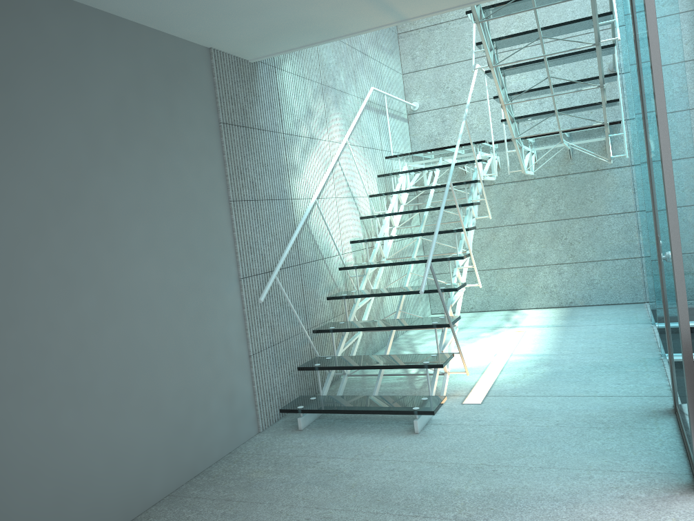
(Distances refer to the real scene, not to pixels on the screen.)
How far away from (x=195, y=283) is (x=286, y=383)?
94 cm

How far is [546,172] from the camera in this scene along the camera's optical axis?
5.60 m

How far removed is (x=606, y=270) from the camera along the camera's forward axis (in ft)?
18.0

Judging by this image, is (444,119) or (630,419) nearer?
(630,419)

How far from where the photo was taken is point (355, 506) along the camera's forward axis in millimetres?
2261

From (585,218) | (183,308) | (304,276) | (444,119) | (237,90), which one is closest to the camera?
(183,308)

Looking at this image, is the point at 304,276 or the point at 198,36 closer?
the point at 198,36

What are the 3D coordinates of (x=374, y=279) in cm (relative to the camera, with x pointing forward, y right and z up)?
(487, 22, -15)

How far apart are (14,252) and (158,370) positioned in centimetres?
81

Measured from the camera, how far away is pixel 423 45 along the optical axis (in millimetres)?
5923

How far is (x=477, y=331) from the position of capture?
16.7 feet

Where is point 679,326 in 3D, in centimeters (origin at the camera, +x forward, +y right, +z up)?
(204, 110, -22)

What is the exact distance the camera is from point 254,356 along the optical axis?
3217mm

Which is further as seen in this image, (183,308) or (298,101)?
(298,101)

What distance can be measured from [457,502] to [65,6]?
2.32 meters

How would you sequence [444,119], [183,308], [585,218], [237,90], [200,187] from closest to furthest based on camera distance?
1. [183,308]
2. [200,187]
3. [237,90]
4. [585,218]
5. [444,119]

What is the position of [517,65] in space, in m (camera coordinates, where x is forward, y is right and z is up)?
(4.11, 1.16, 1.32)

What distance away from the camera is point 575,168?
550 cm

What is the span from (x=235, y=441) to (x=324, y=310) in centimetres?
121

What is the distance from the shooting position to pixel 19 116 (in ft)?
6.76

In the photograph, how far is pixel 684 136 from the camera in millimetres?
3502

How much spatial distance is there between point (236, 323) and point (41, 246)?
1.19 meters

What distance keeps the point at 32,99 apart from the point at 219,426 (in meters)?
1.65
